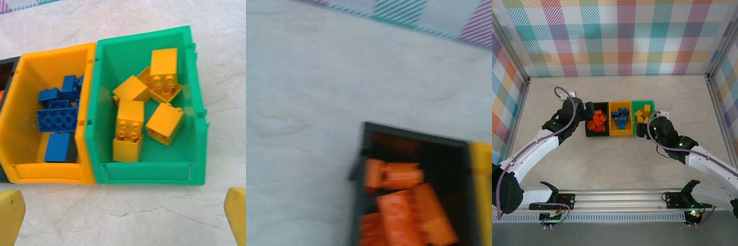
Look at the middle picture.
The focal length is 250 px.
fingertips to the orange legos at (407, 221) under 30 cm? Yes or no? Yes.
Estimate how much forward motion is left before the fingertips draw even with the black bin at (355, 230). The black bin at (355, 230): 3.2 in.
